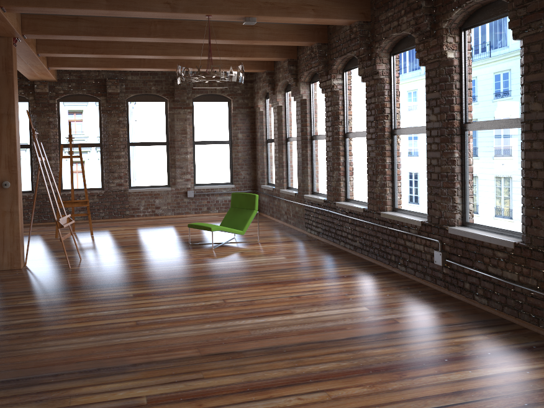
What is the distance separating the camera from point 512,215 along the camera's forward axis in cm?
498

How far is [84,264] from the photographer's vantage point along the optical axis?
7587 millimetres

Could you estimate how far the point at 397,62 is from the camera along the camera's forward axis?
680 centimetres

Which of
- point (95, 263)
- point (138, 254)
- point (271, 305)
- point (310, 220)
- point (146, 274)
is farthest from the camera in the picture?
point (310, 220)

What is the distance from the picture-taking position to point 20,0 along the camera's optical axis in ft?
18.9

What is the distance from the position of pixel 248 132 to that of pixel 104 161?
11.0 feet

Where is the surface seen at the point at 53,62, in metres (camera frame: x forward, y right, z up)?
(9.93, -4.03, 2.60)

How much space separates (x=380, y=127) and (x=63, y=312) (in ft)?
14.1

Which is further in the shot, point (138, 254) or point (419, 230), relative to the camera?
point (138, 254)

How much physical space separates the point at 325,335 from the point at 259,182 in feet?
27.7

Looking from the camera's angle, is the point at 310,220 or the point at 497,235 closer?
the point at 497,235

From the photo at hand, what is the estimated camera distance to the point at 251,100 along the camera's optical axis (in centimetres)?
1293

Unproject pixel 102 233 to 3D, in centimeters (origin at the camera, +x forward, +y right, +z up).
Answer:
(1048, -323, -55)

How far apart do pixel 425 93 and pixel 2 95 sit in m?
5.37

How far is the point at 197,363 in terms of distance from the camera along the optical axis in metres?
4.03

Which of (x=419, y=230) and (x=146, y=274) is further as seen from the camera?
(x=146, y=274)

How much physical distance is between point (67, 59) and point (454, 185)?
7561mm

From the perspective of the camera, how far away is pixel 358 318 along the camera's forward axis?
197 inches

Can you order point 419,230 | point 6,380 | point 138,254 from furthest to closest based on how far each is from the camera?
point 138,254 → point 419,230 → point 6,380

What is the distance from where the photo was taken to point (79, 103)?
12.1 metres

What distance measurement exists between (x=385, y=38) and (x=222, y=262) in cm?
359

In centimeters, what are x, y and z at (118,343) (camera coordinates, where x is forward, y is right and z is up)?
(449, -124, -111)

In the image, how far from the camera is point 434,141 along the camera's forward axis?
5776 millimetres
